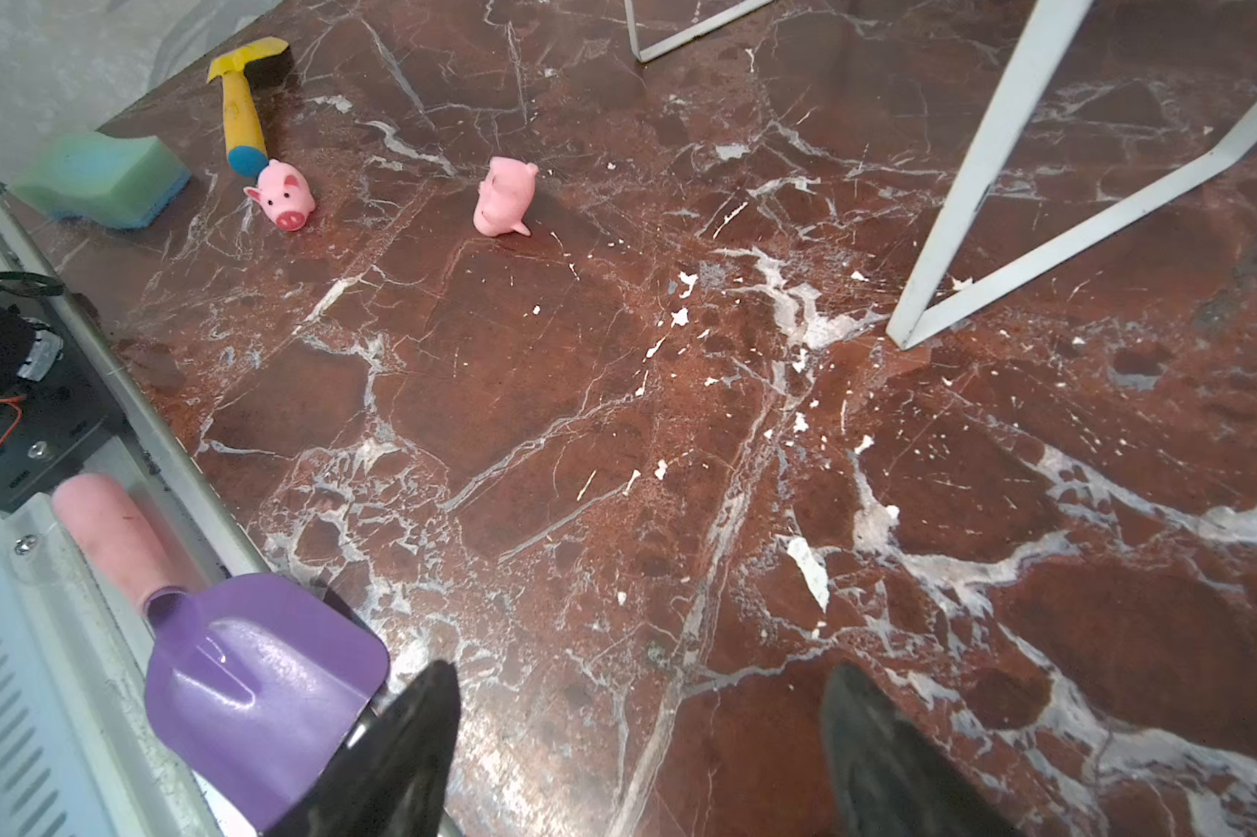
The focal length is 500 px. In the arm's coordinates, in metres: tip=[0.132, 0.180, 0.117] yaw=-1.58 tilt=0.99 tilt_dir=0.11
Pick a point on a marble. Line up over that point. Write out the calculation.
Marble: pixel (542, 438)
Where the gripper would land: (682, 689)
Offset right in the image ≈ -0.064 m
Offset up in the image ≈ 0.104 m
Image right, in the arm's axes = (cos(yaw), sin(yaw)) = (cos(-1.58), sin(-1.58)) = (-0.009, -1.000)
Image up, in the arm's axes = (-sin(yaw), cos(yaw)) = (1.000, -0.009)
Move = offset right * image right + offset up * image up = -0.064 * (-0.009, -1.000) + 0.104 * (1.000, -0.009) = (0.105, 0.063) m
New position = tip + move = (0.132, 0.180) + (0.105, 0.063) = (0.237, 0.243) m
Length of the move = sqrt(0.105^2 + 0.063^2) = 0.122 m
Lined up before moving (within 0.02 m)? 0.122 >= 0.02, so no
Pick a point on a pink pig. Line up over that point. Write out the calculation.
Pink pig: pixel (281, 195)
Where the gripper would land: (682, 689)
Offset right in the image ≈ -0.253 m
Offset up in the image ≈ 0.279 m
Image right, in the arm's axes = (cos(yaw), sin(yaw)) = (cos(-1.58), sin(-1.58)) = (-0.009, -1.000)
Image up, in the arm's axes = (-sin(yaw), cos(yaw)) = (1.000, -0.009)
Move = offset right * image right + offset up * image up = -0.253 * (-0.009, -1.000) + 0.279 * (1.000, -0.009) = (0.281, 0.250) m
New position = tip + move = (0.132, 0.180) + (0.281, 0.250) = (0.413, 0.430) m
Length of the move = sqrt(0.281^2 + 0.250^2) = 0.376 m
Lined up before moving (within 0.02 m)? 0.376 >= 0.02, so no
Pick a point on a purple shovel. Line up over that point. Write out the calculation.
Purple shovel: pixel (266, 674)
Where the gripper would land: (682, 689)
Offset right in the image ≈ -0.164 m
Offset up in the image ≈ 0.006 m
Image right, in the arm's axes = (cos(yaw), sin(yaw)) = (cos(-1.58), sin(-1.58)) = (-0.009, -1.000)
Image up, in the arm's axes = (-sin(yaw), cos(yaw)) = (1.000, -0.009)
Move = offset right * image right + offset up * image up = -0.164 * (-0.009, -1.000) + 0.006 * (1.000, -0.009) = (0.007, 0.164) m
New position = tip + move = (0.132, 0.180) + (0.007, 0.164) = (0.139, 0.344) m
Length of the move = sqrt(0.007^2 + 0.164^2) = 0.164 m
Lined up before moving (within 0.02 m)? 0.164 >= 0.02, so no
